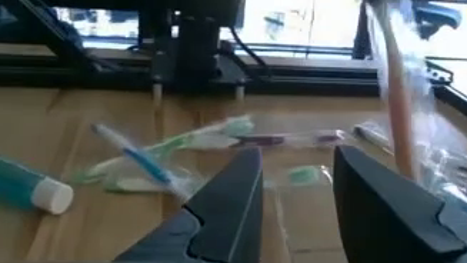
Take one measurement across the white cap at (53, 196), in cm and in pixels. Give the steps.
Physical size ≈ 2.9 cm
Opposite edges: (33, 188), (70, 203)
Size in pixels = sqrt((70 - 33)^2 + (203 - 188)^2) = 40 px
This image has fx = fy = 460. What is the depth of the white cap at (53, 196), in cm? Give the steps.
Depth = focal length * physical size / size in pixels = 460 * 2.9 / 40 = 33.4 cm
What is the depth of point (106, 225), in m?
0.348
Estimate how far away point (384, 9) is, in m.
0.199
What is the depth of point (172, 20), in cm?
59.8
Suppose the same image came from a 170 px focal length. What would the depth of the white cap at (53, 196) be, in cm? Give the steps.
Depth = focal length * physical size / size in pixels = 170 * 2.9 / 40 = 12.3 cm
